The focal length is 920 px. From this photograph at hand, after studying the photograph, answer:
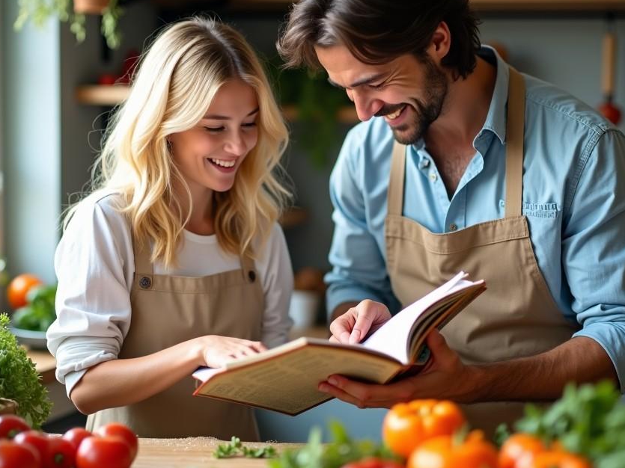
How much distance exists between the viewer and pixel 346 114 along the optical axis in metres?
3.37

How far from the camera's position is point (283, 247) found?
206 cm

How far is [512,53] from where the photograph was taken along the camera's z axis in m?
3.55

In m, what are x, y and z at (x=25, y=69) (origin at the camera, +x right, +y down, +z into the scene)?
(-0.90, -0.52, 2.88)

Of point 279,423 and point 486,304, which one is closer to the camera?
point 486,304

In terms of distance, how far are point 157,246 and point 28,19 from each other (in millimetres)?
1380

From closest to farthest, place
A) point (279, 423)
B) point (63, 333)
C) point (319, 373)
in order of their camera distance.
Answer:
point (319, 373)
point (63, 333)
point (279, 423)

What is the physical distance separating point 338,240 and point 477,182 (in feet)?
1.28

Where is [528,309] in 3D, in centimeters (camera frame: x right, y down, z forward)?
(44, 15, 187)

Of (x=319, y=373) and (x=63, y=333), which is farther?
(x=63, y=333)

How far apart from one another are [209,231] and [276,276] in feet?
0.58

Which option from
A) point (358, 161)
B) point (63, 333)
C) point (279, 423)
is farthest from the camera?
point (279, 423)

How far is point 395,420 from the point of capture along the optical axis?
3.62ft

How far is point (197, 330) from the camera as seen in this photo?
187cm

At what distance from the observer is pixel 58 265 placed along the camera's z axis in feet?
5.87

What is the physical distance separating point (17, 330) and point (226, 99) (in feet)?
3.88

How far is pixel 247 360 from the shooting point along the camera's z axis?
1.30 m

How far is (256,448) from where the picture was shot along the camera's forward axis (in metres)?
1.36

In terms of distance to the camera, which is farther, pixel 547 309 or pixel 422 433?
pixel 547 309

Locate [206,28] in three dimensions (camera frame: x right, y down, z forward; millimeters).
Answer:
(-224, -434, 1933)

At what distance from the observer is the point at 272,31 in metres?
3.70

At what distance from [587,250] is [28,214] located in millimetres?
1843

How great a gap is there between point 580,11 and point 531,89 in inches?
68.9
